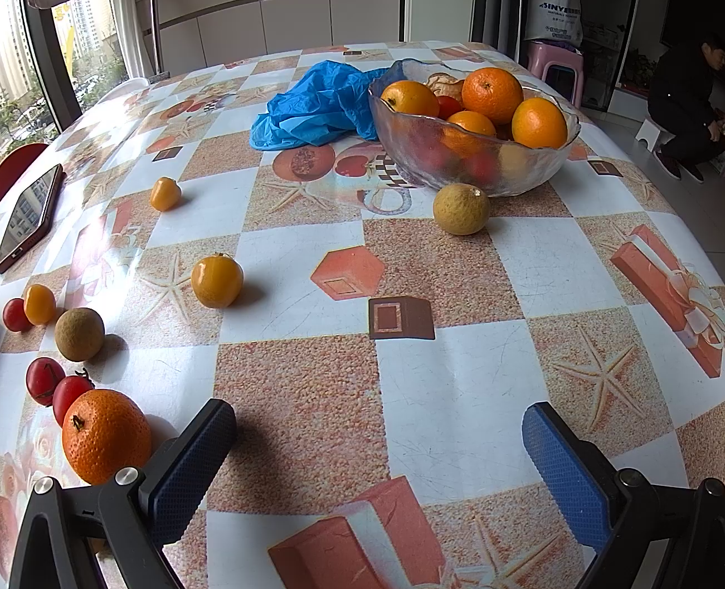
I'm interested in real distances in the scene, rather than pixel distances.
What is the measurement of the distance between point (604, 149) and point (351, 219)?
0.233 meters

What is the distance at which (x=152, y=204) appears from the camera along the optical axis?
190mm

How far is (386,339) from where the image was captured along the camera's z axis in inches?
5.31

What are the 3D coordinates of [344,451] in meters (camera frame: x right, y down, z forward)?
(-0.006, 0.053, 0.109)

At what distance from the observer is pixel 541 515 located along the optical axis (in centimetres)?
8.9

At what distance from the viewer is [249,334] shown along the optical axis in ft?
0.454

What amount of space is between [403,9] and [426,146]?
148.3 centimetres

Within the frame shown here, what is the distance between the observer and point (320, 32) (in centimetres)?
115.7

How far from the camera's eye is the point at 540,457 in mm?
90

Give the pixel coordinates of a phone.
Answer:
(29, 216)

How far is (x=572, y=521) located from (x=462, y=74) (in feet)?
0.873

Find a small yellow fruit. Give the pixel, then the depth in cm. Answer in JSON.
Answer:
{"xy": [217, 281], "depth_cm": 13.4}

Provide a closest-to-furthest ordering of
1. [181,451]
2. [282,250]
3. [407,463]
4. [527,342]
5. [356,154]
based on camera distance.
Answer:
[181,451]
[407,463]
[527,342]
[282,250]
[356,154]

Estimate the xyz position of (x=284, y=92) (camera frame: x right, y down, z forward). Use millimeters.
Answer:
(-86, -217, 317)

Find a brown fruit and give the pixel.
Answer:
(79, 334)

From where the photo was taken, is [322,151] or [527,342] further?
[322,151]

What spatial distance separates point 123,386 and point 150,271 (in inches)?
2.69

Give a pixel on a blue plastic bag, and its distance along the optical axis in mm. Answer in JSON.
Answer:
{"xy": [319, 105], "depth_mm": 217}

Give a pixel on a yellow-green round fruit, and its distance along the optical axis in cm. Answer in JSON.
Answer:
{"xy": [461, 208], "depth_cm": 15.2}

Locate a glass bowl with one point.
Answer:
(540, 161)

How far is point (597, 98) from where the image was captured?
1.507 meters

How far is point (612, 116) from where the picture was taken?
5.034 ft

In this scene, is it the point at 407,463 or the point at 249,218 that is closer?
the point at 407,463
